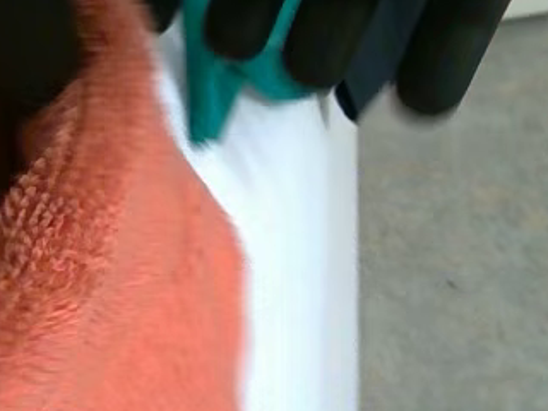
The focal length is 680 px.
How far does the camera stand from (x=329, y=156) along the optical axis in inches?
26.80

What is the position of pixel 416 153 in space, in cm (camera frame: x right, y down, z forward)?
(17.3, -6.5, 84.2)

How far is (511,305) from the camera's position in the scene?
721 mm

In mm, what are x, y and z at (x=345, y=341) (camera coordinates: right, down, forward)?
(66, 128, 672)

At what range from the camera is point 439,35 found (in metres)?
0.125

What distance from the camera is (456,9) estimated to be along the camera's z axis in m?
0.122

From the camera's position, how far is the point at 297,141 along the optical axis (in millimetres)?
556

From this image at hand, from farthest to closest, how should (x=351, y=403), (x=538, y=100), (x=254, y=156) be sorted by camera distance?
(x=538, y=100) > (x=351, y=403) > (x=254, y=156)

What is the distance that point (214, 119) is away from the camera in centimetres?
34.4

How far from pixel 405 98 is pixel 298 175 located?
419mm

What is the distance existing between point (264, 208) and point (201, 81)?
0.134 metres

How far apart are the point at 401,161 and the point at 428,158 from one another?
0.107ft

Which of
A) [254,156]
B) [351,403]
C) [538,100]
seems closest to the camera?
[254,156]

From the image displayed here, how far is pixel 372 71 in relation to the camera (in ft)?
1.963

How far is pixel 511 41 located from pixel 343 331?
1.512 ft

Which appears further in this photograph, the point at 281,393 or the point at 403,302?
the point at 403,302

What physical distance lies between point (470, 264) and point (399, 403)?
0.540ft

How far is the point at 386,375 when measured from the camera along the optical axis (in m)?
0.723

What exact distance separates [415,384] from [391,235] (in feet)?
0.553

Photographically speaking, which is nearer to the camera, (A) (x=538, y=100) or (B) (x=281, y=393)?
(B) (x=281, y=393)

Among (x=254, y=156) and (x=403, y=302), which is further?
(x=403, y=302)

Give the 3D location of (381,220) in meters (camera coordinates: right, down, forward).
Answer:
(0.123, 0.015, 0.811)

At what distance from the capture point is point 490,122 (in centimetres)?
83.2
